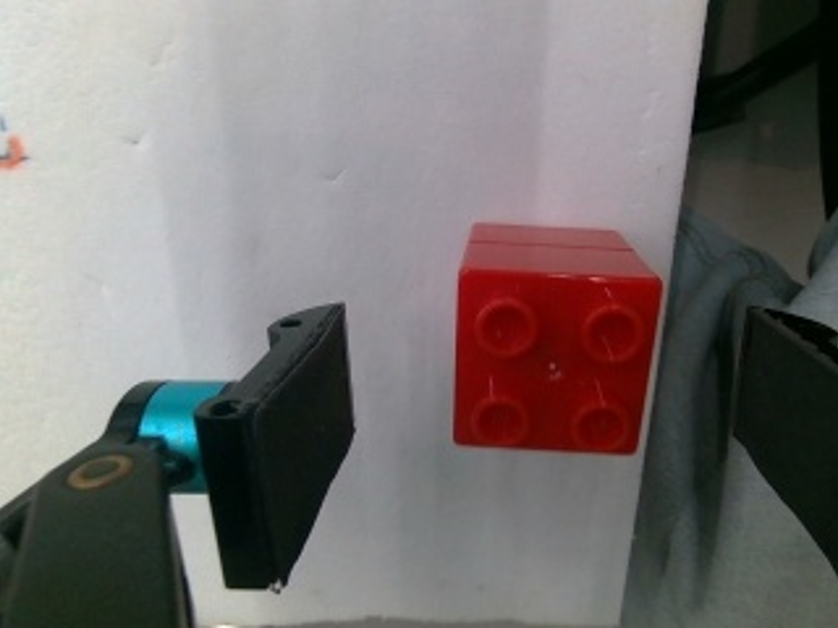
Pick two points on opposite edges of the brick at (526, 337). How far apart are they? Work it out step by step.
Actual size ≈ 3.1 cm
Edge pixels: (455, 333), (654, 345)
Size in pixels = √((654 - 455)² + (345 - 333)²) = 199 px
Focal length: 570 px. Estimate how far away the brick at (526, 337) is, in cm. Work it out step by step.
Distance = focal length × actual size / size in pixels = 570 × 3.1 / 199 = 8.9 cm
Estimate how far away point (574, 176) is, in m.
0.121
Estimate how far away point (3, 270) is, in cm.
13.2
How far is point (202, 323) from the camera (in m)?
0.134
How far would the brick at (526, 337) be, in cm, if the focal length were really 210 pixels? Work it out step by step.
Distance = focal length × actual size / size in pixels = 210 × 3.1 / 199 = 3.3 cm
